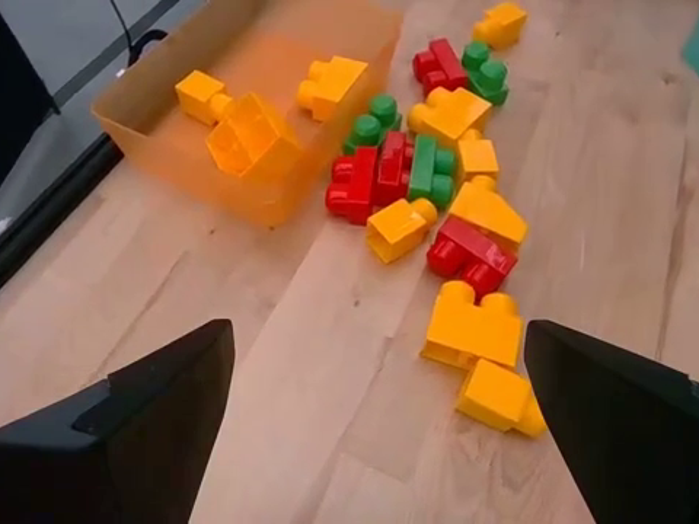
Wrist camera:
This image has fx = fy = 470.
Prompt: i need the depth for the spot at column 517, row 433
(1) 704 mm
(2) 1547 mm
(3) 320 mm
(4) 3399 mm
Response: (3)

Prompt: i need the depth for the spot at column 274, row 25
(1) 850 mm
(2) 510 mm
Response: (2)

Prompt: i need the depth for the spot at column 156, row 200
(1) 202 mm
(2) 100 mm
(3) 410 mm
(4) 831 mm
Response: (3)

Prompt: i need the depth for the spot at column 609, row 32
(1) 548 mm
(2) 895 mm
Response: (1)

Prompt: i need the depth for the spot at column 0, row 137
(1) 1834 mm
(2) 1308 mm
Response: (2)

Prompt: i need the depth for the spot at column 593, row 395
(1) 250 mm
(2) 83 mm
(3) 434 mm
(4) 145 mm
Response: (2)

